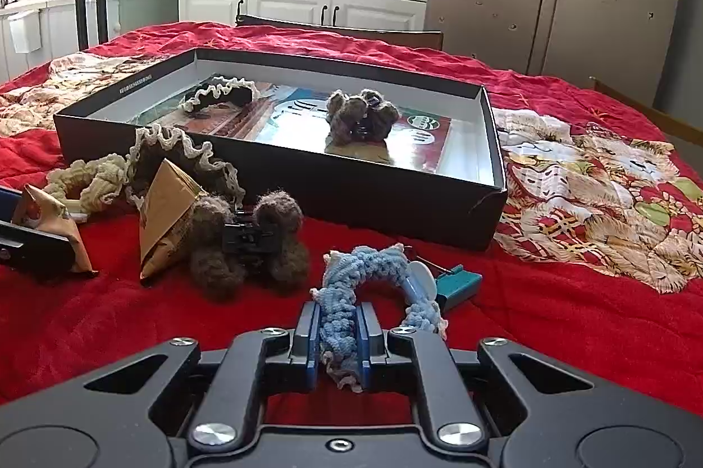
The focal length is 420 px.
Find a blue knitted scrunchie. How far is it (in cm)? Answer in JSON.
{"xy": [358, 266], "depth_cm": 15.5}
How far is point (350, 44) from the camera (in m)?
0.621
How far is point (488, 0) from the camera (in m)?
1.233
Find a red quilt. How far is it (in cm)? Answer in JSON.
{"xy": [3, 334], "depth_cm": 14.0}
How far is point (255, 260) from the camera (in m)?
0.186
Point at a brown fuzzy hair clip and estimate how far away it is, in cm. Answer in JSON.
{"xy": [233, 246], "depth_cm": 18.2}
